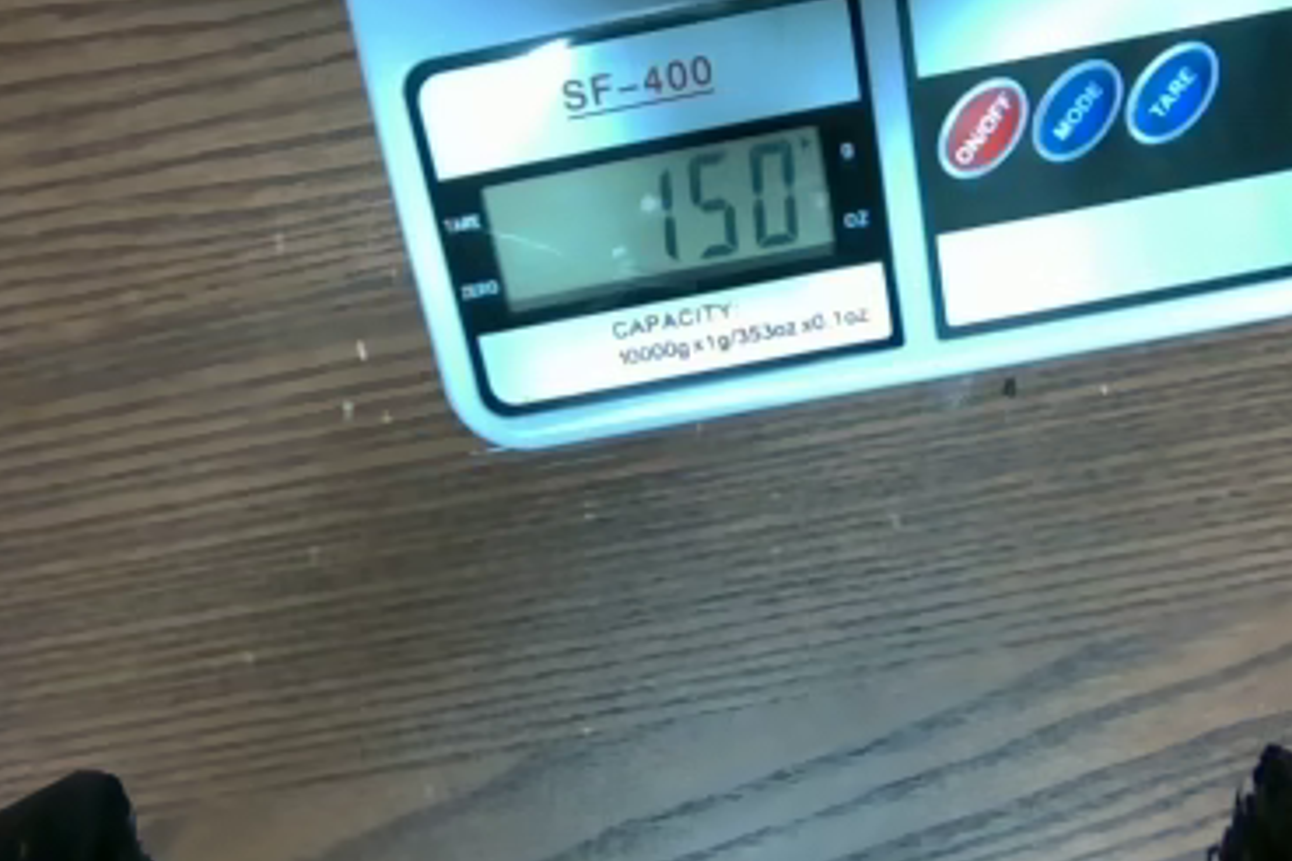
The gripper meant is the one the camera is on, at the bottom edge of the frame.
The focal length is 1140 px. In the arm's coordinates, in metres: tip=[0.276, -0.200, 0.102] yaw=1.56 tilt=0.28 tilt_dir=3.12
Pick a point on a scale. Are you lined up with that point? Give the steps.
Scale: pixel (894, 103)
Going straight down, the gripper lands at: (696, 523)
Error right in the image ~ 0.028 m
Error up in the image ~ 0.070 m
Image right, in the arm's axes = (cos(yaw), sin(yaw)) = (cos(1.56), sin(1.56)) = (0.011, 1.000)
Image up, in the arm's axes = (-sin(yaw), cos(yaw)) = (-1.000, 0.011)
Move = error right * image right + error up * image up = 0.028 * (0.011, 1.000) + 0.070 * (-1.000, 0.011) = (-0.070, 0.029) m
Goal = tip + move = (0.276, -0.200) + (-0.070, 0.029) = (0.206, -0.171) m
Length of the move = sqrt((-0.070)**2 + 0.029**2) = 0.076 m
Lined up (within 0.02 m)? 0.076 >= 0.02, so no
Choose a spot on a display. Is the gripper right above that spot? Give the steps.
Display: pixel (716, 208)
Going straight down, the gripper lands at: (696, 523)
Error right in the image ~ 0.002 m
Error up in the image ~ 0.054 m
Image right, in the arm's axes = (cos(yaw), sin(yaw)) = (cos(1.56), sin(1.56)) = (0.011, 1.000)
Image up, in the arm's axes = (-sin(yaw), cos(yaw)) = (-1.000, 0.011)
Move = error right * image right + error up * image up = 0.002 * (0.011, 1.000) + 0.054 * (-1.000, 0.011) = (-0.054, 0.003) m
Goal = tip + move = (0.276, -0.200) + (-0.054, 0.003) = (0.222, -0.197) m
Length of the move = sqrt((-0.054)**2 + 0.003**2) = 0.054 m
Lined up (within 0.02 m)? 0.054 >= 0.02, so no
